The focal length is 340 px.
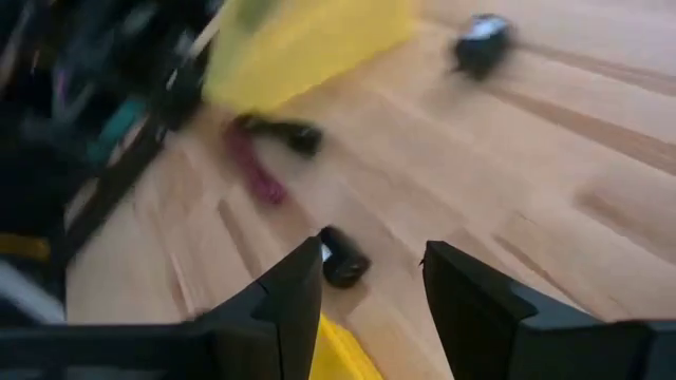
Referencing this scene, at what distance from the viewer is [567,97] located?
24.7 centimetres

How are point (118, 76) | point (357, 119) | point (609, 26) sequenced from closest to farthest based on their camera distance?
1. point (609, 26)
2. point (357, 119)
3. point (118, 76)

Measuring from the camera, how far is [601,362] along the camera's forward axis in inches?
1.64

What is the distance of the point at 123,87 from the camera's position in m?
0.491

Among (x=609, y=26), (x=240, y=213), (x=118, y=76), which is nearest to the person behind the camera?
(x=609, y=26)

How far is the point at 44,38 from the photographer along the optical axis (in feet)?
0.735

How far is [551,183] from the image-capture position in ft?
0.756

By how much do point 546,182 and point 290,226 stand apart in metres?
0.228

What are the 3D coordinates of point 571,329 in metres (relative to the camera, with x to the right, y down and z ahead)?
(0.031, 0.019, 0.046)

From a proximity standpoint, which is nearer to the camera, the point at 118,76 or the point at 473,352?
the point at 473,352

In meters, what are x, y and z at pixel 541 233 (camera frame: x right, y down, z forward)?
(0.129, 0.027, 0.222)

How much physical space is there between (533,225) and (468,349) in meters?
0.181

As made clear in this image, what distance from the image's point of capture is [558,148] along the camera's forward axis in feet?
0.778

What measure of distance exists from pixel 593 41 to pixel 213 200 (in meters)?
0.419

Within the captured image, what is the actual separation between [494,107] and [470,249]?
119 millimetres

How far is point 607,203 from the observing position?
0.684 ft

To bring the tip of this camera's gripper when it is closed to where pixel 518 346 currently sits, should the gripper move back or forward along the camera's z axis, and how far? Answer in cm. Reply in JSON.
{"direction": "back", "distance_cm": 5.1}

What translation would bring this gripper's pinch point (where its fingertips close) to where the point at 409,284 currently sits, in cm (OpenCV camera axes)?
(3.9, 5.1, 14.8)

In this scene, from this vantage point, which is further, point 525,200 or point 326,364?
point 326,364

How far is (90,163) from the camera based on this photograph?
584mm

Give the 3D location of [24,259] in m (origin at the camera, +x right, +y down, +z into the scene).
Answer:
(-0.534, 0.112, 0.568)

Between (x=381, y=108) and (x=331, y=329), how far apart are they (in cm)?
21.7

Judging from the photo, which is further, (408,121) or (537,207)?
(408,121)

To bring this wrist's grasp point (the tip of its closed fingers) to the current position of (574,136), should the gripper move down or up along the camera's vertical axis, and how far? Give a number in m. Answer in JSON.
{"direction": "up", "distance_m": 0.057}

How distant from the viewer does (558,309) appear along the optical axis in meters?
0.061

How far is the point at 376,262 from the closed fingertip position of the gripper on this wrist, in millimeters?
175

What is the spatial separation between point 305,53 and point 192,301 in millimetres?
306
